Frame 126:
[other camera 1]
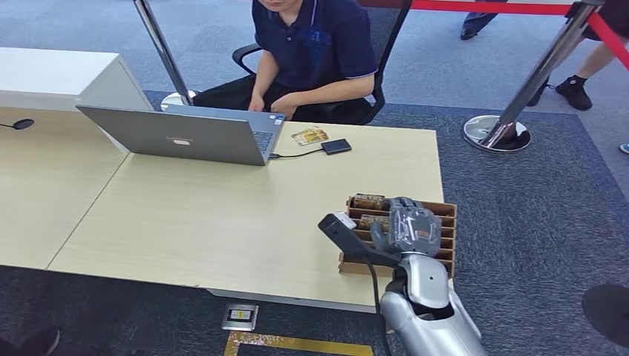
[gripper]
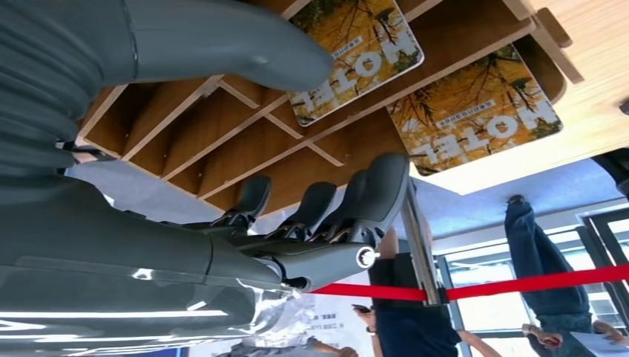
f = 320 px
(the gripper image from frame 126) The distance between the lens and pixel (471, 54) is 120 millimeters.
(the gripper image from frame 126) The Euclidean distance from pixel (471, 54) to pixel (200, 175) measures 164 millimeters.
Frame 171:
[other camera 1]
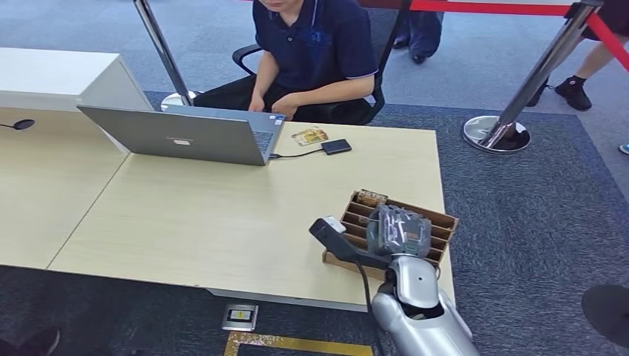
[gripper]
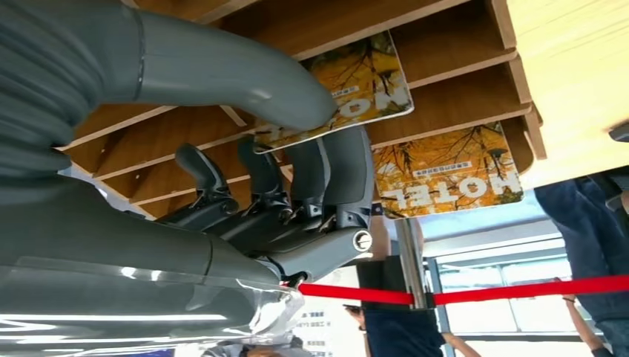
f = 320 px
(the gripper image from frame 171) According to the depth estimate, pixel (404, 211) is 150 millimeters from the camera.
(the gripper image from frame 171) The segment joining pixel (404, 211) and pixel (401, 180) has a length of 14 millimeters.
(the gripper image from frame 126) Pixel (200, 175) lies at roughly 205 millimeters from the camera.
